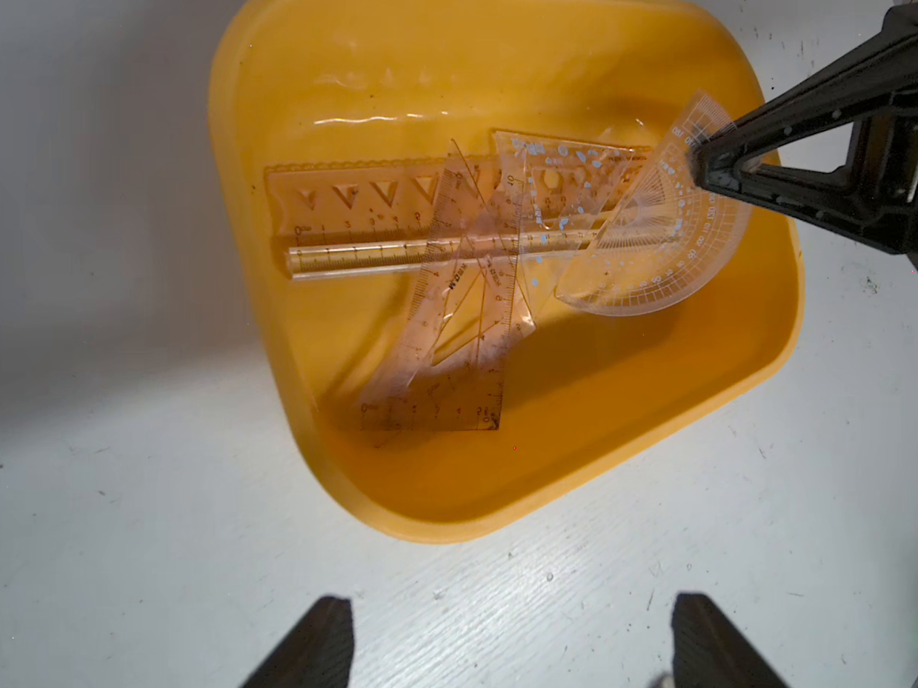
Operator: As the frame is displayed, does the pink stencil ruler at (350,201) sit down or up from the storage box at (575,474)?
[1] up
[2] down
Robot: [1] up
Operator: Which way, left or right, should the storage box at (575,474) be dragged across the image to reach the pink stencil ruler at (350,201)?
[1] right
[2] left
Robot: [2] left
Operator: If the robot picked up the rulers at (436,256), which horizontal direction would it need to carry it to reach the storage box at (575,474)?
[1] left
[2] right
Robot: [2] right
Operator: If the robot picked up the rulers at (436,256) and carried it over to the storage box at (575,474), would it move up or down in the image?
[1] up
[2] down
Robot: [2] down
